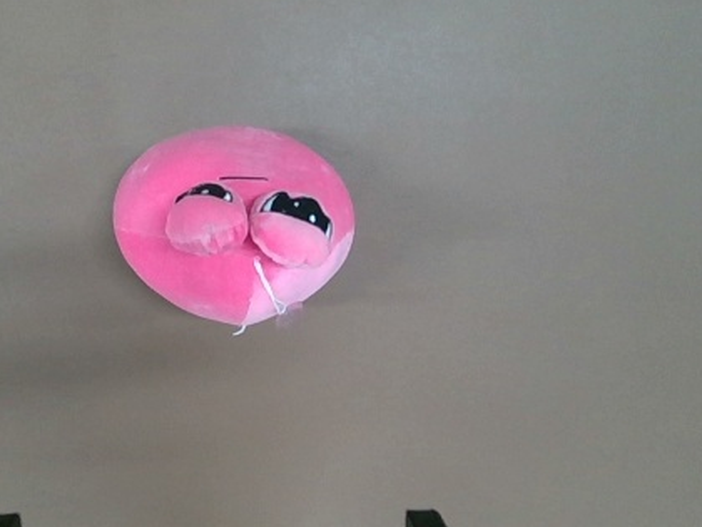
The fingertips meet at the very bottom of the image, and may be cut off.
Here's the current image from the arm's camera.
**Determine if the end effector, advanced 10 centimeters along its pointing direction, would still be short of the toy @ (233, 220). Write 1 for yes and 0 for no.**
1

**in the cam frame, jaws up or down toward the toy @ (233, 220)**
Up, in the image.

